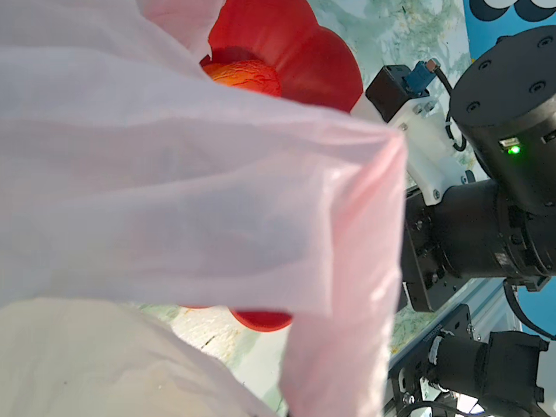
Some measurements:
(1) Tell me which of point [548, 133] and point [509, 227] sits nearer to the lens. Format: JSON
Solution: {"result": "point [548, 133]"}
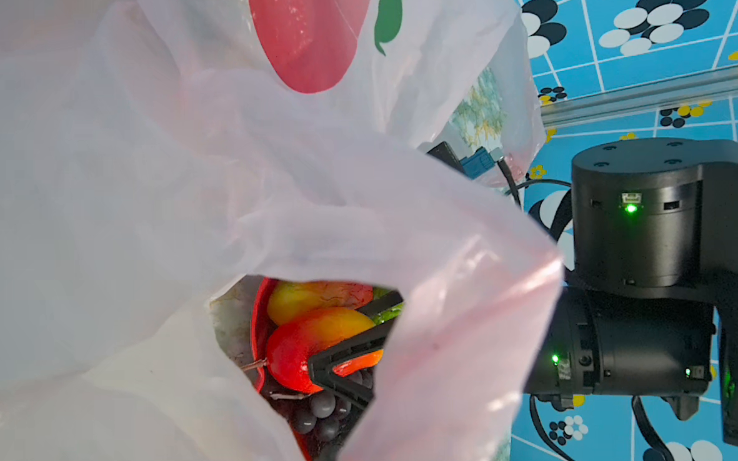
(2) Tell me which of point [612, 100] and point [334, 320] sits nearer to the lens. Format: JSON
Solution: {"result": "point [334, 320]"}
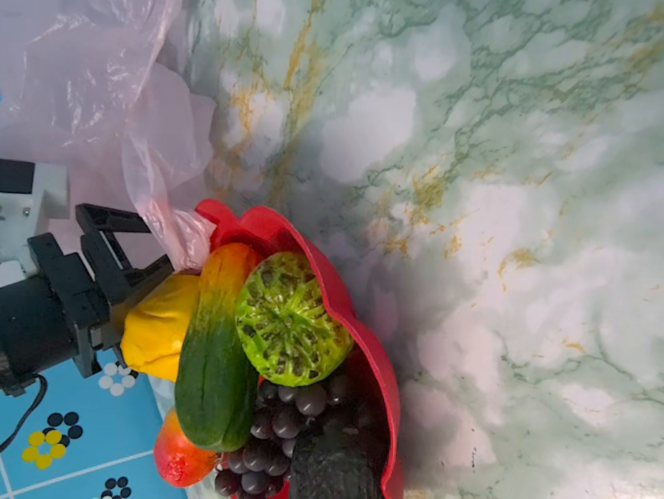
(3) Tell me which of point [256, 18] and point [547, 346] sits nearer to the lens. Format: JSON
Solution: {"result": "point [547, 346]"}
